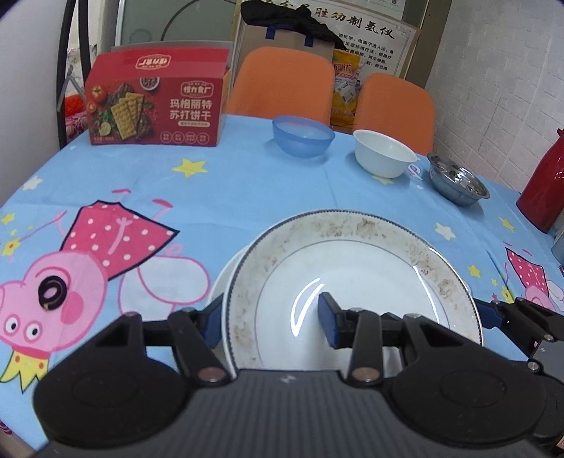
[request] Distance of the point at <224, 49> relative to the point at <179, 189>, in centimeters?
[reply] Looks like 22.5 centimeters.
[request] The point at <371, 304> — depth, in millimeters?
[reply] Approximately 174 millimeters.
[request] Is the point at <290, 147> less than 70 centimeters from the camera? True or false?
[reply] true
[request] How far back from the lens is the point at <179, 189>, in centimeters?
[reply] Depth: 28.4 centimeters.
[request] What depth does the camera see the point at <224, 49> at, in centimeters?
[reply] Depth: 30.9 centimeters.
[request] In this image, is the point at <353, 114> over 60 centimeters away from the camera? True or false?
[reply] true
